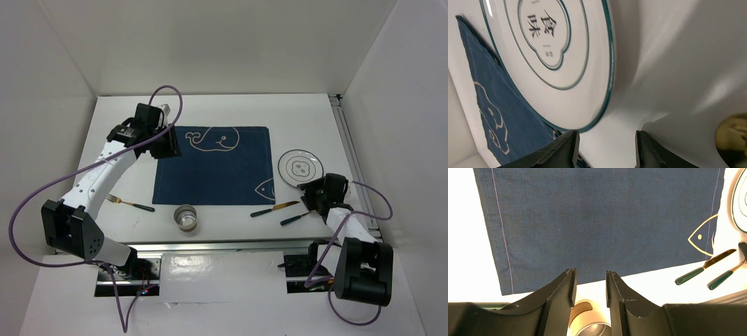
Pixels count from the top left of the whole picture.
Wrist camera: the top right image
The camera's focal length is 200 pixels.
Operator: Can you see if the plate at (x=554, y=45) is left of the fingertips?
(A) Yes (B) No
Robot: (A) Yes
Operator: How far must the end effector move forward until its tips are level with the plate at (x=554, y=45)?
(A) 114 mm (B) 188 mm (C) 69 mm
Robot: (C) 69 mm
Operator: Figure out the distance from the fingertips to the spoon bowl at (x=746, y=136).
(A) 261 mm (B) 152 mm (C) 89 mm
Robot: (C) 89 mm
